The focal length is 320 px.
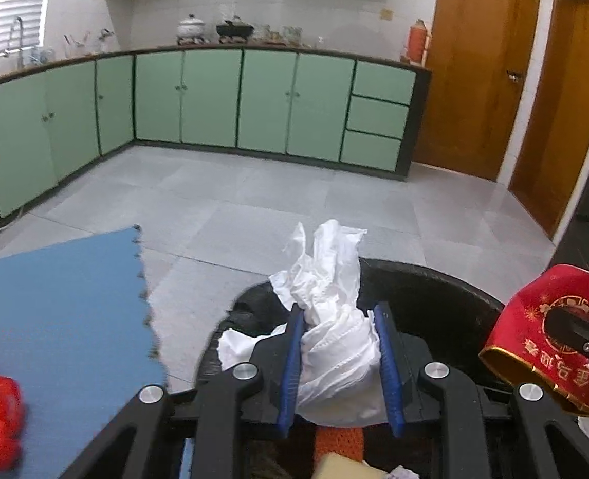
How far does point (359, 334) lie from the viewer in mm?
107

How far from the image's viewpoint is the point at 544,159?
5.724 ft

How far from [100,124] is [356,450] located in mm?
2263

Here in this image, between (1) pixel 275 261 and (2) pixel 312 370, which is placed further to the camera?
(1) pixel 275 261

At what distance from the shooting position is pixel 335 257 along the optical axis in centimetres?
13.2

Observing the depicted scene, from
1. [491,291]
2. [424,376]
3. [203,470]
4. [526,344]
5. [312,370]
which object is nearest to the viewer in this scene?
[203,470]

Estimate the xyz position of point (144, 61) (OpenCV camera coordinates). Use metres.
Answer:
(-1.147, -1.255, 1.846)

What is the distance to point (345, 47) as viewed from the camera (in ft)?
6.547

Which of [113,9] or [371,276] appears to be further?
[113,9]

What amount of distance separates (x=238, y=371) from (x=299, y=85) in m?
1.937

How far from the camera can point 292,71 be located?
5.647ft

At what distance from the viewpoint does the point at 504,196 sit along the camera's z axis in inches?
77.71

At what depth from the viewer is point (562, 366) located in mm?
119

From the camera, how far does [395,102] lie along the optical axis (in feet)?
5.521

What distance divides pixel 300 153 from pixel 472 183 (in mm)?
1338

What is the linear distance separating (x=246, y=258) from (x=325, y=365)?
110.0 centimetres

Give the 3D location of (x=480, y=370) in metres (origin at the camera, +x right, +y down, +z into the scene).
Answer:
(0.208, 0.155, 0.295)
